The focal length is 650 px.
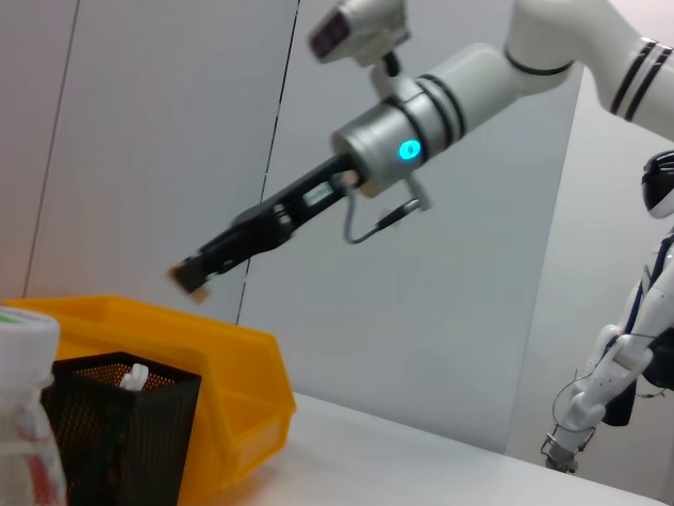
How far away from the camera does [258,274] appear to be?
965 mm

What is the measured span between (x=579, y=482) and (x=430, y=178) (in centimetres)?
42.7

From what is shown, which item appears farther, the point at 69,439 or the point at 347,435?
the point at 347,435

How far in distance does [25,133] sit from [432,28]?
567mm

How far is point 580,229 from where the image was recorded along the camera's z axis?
8.386ft

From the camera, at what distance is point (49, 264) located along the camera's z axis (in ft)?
1.980

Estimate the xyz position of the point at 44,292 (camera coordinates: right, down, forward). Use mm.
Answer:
(-272, 37, 604)

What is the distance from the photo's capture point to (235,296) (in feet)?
3.129

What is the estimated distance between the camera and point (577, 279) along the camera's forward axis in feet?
8.374

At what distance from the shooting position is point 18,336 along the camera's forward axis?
7.52 inches

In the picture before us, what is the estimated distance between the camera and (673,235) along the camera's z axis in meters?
1.975

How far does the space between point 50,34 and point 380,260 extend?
1.681 feet

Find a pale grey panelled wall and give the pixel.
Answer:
(134, 137)

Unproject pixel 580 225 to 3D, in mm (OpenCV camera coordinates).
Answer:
(948, -108, 2557)

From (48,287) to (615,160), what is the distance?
237.6 cm

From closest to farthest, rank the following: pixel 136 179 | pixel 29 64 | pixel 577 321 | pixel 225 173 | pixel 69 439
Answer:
pixel 69 439, pixel 29 64, pixel 136 179, pixel 225 173, pixel 577 321

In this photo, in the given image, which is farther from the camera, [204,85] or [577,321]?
[577,321]

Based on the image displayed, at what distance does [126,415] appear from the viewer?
395 millimetres
